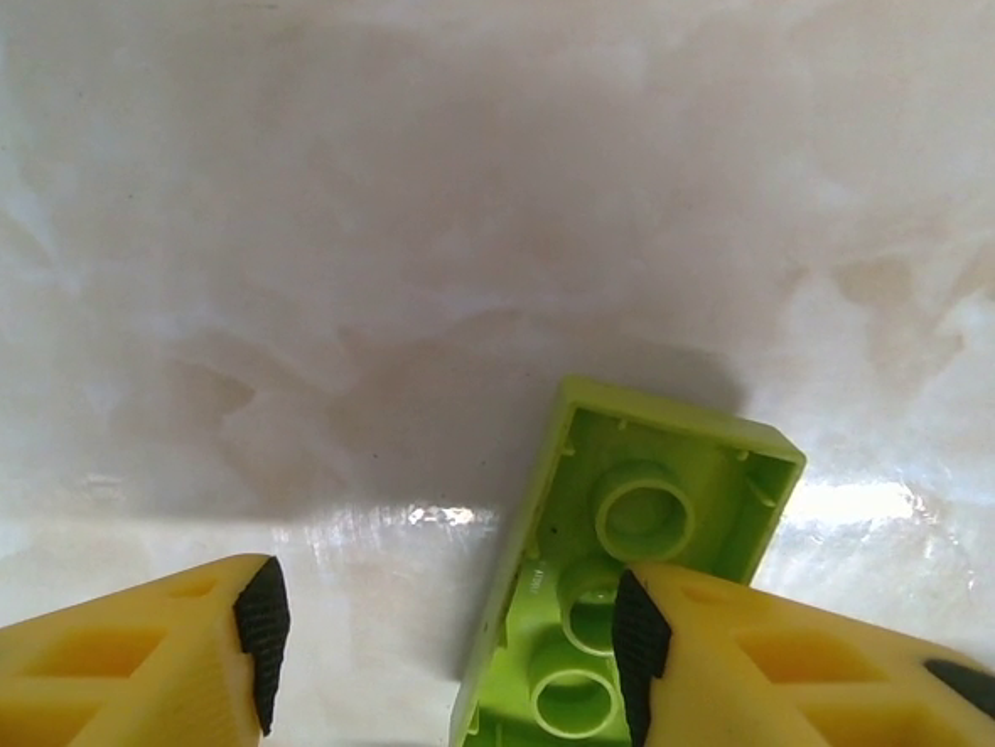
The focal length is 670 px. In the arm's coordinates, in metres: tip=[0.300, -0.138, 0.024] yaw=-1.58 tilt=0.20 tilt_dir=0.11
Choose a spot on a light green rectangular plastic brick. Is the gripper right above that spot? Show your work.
Light green rectangular plastic brick: pixel (565, 516)
Going straight down, the gripper lands at: (451, 541)
Error right in the picture ≈ 0.017 m
Error up in the picture ≈ 0.010 m
Picture right, in the arm's axes = (cos(yaw), sin(yaw)) = (cos(-1.58), sin(-1.58)) = (-0.009, -1.000)
Picture up, in the arm's axes = (-sin(yaw), cos(yaw)) = (1.000, -0.009)
Move = error right × picture right + error up × picture up = 0.017 × (-0.009, -1.000) + 0.010 × (1.000, -0.009) = (0.010, -0.017) m
Target = tip + move = (0.300, -0.138) + (0.010, -0.017) = (0.310, -0.155) m
Distance to move = √(0.010² + (-0.017)²) = 0.01972 m
Lined up (within 0.02 m)? 0.01972 < 0.02, so yes
